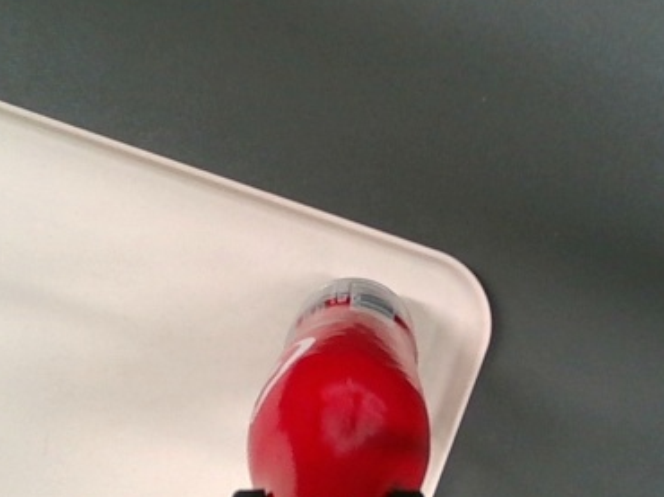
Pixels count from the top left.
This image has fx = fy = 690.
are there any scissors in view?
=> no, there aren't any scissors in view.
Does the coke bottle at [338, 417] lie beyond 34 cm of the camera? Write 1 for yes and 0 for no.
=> 0
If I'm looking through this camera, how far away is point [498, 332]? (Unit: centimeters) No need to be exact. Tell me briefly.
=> Point [498, 332] is at a depth of 32 cm.
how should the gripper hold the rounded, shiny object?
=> grip it gently around its sides so it doesn't slip or get squashed.
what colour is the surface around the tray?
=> it's dark grey.
